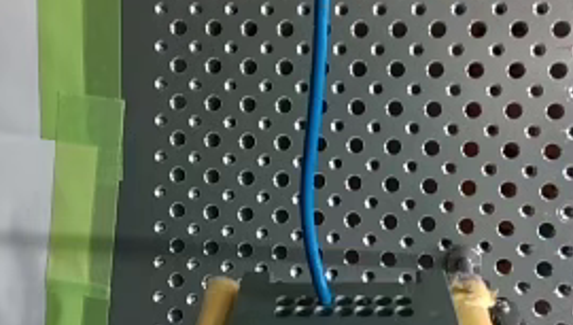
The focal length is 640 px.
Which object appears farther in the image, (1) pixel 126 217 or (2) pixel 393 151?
(1) pixel 126 217

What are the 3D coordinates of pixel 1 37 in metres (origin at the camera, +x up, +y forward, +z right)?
(0.071, 0.389, -0.163)

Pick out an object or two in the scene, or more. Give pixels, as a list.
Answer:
- blue cable [313,117]

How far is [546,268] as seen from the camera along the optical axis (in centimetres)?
32.1

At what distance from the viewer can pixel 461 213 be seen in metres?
0.326

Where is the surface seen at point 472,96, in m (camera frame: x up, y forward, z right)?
(0.034, 0.324, 0.095)

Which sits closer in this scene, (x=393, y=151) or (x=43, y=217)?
(x=393, y=151)

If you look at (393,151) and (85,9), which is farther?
(85,9)

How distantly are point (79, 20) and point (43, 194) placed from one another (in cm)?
10.2

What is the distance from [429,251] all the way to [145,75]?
18.4 cm

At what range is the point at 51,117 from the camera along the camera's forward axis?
0.382 m

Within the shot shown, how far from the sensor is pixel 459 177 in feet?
1.070

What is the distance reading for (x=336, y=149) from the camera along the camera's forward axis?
342mm

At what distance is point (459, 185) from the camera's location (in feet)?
1.071

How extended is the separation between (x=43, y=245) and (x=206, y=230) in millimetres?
101

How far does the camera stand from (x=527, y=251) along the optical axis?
32.3cm

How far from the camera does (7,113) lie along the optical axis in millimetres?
389

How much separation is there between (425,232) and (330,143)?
2.74 inches
